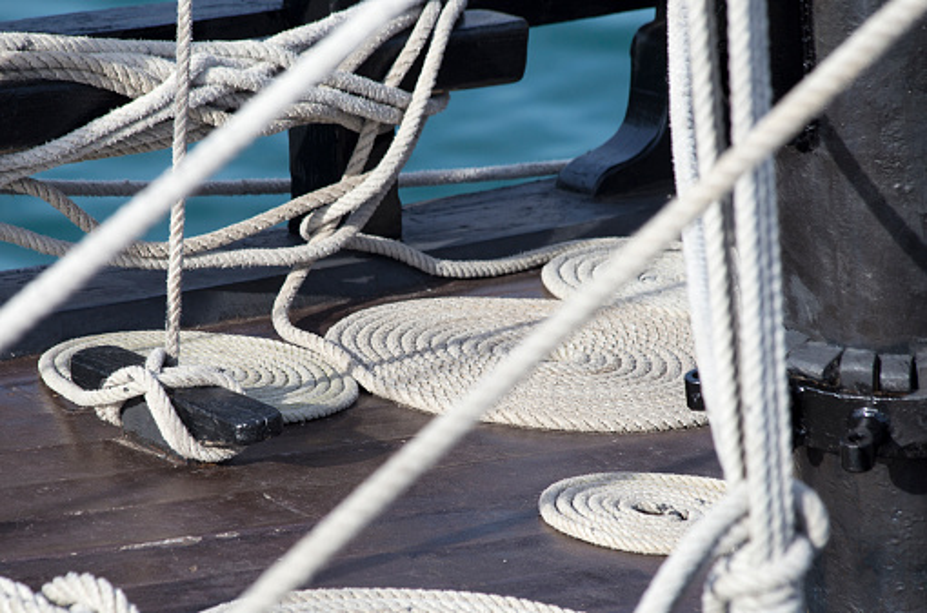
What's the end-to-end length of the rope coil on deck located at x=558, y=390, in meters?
0.65
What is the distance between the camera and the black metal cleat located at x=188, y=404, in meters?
3.40
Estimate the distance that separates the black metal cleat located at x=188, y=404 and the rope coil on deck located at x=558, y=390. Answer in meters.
0.70
